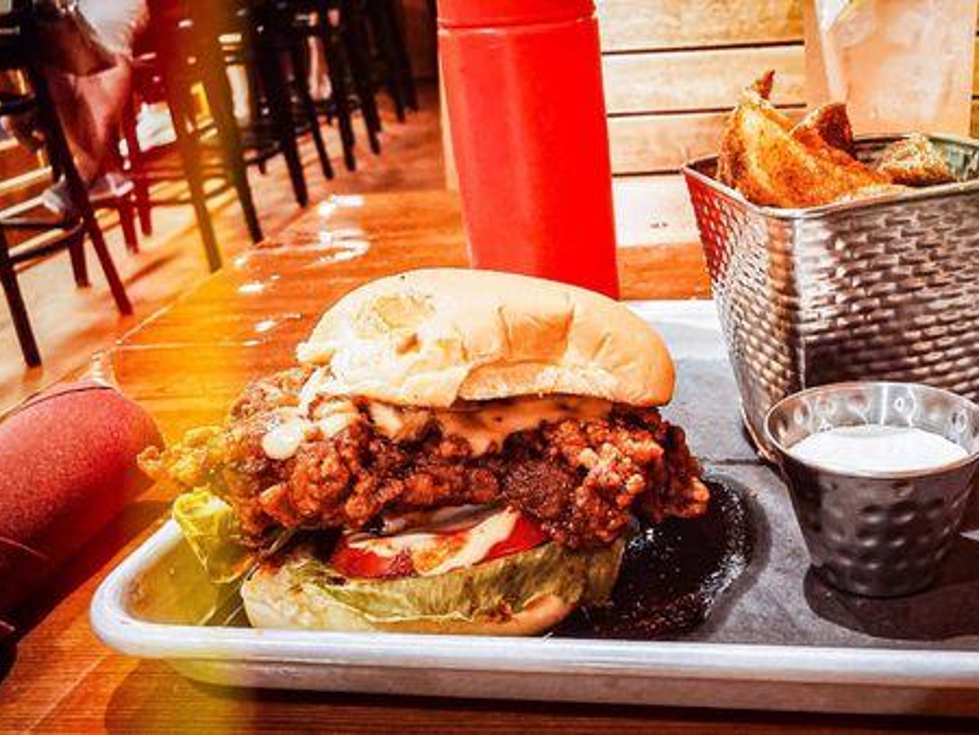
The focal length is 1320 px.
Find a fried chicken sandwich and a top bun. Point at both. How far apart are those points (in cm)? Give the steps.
Fried chicken sandwich: pixel (438, 462), depth ~ 37.3 cm
Top bun: pixel (486, 342), depth ~ 36.9 cm
Difference across the image ~ 3.6 cm
Depth difference = 37.3 - 36.9 = 0.4 cm
Straight-line distance = sqrt(difference across the image**2 + depth difference**2) = sqrt(3.6**2 + 0.4**2) = 3.6 cm
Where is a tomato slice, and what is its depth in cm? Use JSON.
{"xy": [407, 562], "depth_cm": 36.4}
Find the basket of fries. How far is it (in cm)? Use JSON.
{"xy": [858, 251], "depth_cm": 39.4}
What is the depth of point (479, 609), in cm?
35.7
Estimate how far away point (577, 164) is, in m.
0.493
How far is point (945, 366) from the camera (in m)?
0.429
